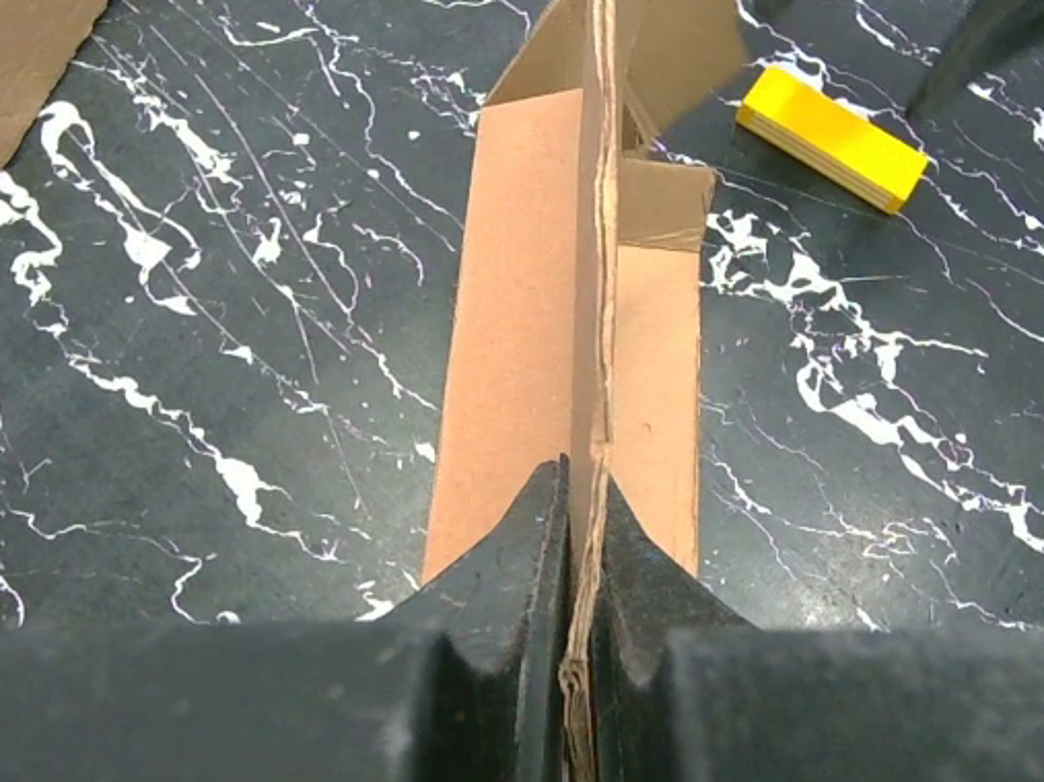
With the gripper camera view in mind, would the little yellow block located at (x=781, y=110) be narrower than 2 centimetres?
No.
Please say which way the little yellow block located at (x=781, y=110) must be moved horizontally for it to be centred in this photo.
Left.
